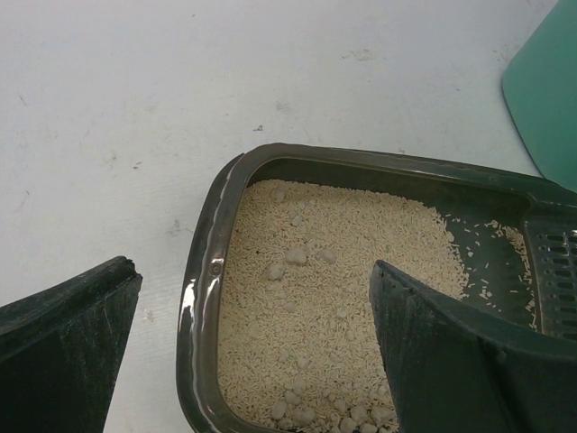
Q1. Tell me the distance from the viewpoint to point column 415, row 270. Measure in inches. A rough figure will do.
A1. 15in

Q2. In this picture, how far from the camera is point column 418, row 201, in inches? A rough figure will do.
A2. 16in

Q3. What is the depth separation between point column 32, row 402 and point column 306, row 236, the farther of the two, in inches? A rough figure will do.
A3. 12in

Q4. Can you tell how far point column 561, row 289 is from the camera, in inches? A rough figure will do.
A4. 13in

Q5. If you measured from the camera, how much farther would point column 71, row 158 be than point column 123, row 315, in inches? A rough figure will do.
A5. 11in

